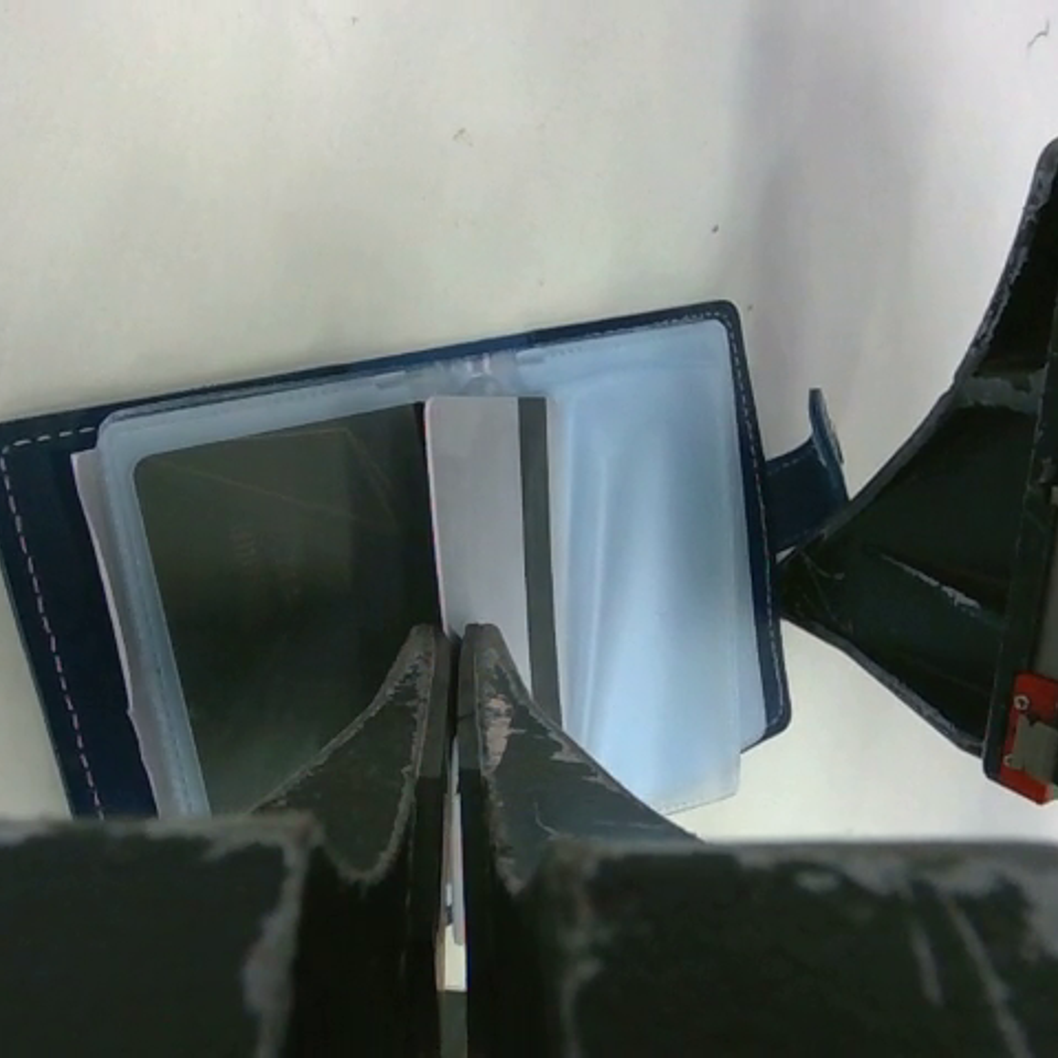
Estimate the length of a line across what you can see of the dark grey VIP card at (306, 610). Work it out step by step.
True span ≈ 4.5 cm
Edge pixels: (171, 638), (435, 585)
Apparent span = √((435 − 171)² + (638 − 585)²) = 269 px
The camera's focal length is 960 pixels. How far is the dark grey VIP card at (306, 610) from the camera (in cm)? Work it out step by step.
Depth = focal length × true span / apparent span = 960 × 4.5 / 269 = 16.1 cm
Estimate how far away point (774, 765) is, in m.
0.237
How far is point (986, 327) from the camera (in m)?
0.153
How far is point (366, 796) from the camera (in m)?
0.083
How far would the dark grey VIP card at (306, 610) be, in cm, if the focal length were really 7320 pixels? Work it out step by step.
Depth = focal length × true span / apparent span = 7320 × 4.5 / 269 = 122.5 cm
